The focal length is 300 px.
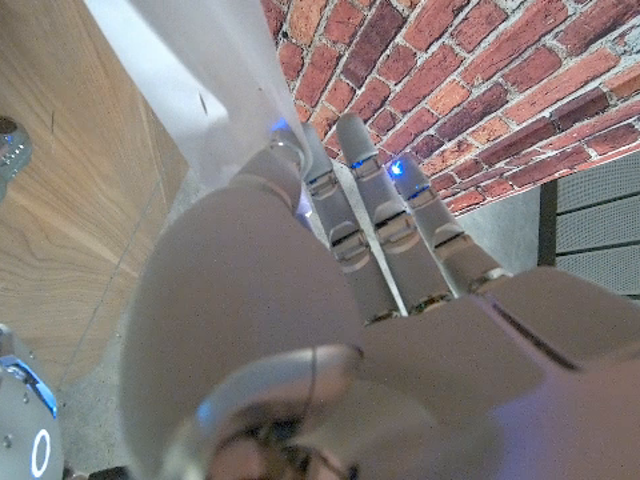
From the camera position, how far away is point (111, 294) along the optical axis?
1.921 ft

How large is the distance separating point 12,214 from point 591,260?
172.0cm

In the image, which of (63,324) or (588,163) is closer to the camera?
(63,324)

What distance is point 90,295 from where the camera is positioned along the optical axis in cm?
48.0

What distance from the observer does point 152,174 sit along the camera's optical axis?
0.565m

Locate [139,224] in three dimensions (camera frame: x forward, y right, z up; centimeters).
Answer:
(59.6, -35.5, 2.7)

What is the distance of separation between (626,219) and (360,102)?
1270mm

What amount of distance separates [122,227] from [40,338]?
0.187 metres

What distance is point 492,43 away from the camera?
542mm

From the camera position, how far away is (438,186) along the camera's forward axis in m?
0.958

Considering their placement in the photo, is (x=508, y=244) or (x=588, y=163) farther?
(x=508, y=244)

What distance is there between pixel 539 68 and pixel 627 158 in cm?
118.5

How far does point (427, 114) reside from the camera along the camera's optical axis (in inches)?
28.48

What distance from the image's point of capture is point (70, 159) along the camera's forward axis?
0.968 ft

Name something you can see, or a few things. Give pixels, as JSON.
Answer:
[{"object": "receipt paper", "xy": [195, 74]}]

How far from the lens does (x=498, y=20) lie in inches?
20.07

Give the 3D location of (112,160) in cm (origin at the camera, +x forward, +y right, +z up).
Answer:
(38.4, -26.1, 9.2)

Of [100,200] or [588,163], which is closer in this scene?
[100,200]
